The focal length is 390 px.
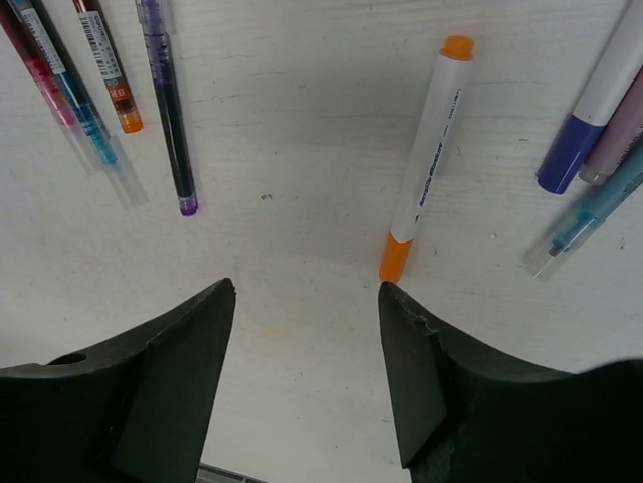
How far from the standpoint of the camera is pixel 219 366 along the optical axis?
139mm

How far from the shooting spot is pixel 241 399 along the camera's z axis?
0.346 meters

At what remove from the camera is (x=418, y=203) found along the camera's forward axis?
19.1 cm

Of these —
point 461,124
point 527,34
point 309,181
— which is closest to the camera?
point 527,34

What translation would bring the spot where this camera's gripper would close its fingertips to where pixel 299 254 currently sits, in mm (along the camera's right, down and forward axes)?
(-7, -13, 87)

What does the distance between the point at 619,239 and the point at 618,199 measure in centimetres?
2.8

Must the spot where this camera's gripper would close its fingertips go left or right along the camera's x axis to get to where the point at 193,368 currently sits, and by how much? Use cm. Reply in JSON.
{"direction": "left", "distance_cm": 3.0}

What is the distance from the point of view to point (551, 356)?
0.222 metres

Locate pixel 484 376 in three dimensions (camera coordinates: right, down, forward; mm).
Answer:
(27, 22, 65)

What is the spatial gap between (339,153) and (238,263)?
0.342ft

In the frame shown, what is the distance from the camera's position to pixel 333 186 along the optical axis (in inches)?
8.07

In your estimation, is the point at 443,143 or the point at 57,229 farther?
the point at 57,229

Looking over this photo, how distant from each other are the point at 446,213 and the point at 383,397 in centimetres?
15.7

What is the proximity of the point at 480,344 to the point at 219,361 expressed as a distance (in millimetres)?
89

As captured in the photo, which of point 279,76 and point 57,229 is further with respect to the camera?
point 57,229

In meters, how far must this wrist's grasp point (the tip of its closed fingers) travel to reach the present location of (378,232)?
0.077

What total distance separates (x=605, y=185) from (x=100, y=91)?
9.92 inches

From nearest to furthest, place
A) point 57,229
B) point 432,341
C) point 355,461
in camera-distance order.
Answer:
point 432,341
point 57,229
point 355,461

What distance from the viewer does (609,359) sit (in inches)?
8.32

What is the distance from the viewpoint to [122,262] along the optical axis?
29.1cm

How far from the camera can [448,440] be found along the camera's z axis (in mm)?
76

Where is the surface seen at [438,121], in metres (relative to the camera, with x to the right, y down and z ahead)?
(0.049, -0.053, 0.166)

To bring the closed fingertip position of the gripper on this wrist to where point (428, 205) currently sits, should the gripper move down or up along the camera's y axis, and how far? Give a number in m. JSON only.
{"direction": "up", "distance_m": 0.037}

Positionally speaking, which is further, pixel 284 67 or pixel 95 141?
pixel 95 141

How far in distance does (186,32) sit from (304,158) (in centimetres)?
8.0

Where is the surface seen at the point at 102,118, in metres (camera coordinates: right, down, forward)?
(-0.126, -0.074, 0.225)

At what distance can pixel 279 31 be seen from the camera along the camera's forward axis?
6.74 inches
